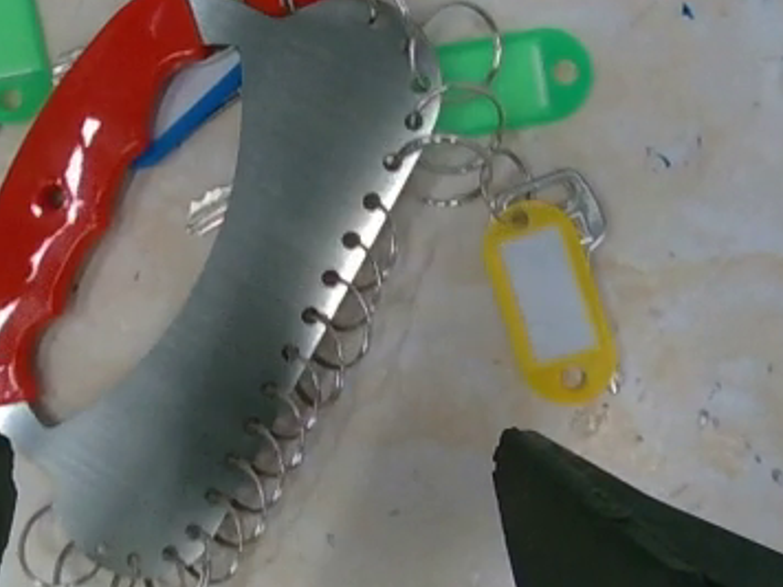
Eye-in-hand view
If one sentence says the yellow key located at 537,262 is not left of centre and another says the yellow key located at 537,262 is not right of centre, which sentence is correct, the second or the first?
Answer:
the first
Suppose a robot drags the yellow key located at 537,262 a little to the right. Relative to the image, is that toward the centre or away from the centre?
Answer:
away from the centre
